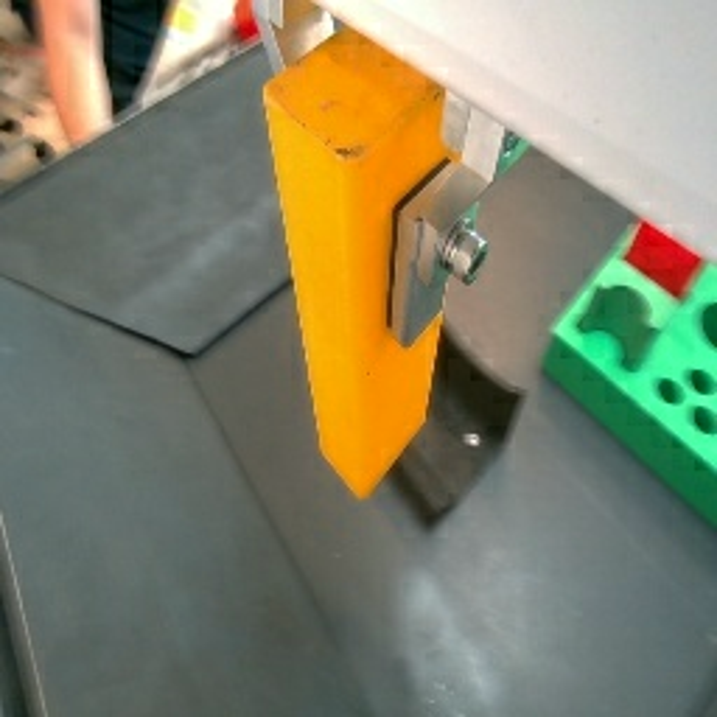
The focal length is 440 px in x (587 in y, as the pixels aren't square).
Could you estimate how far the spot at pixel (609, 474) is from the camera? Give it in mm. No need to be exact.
420
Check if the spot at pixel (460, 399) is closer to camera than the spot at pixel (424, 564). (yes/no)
no
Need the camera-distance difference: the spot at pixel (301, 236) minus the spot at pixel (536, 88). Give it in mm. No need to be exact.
66
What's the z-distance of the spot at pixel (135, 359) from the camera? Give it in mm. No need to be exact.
466
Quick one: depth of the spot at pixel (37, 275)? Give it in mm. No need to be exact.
455
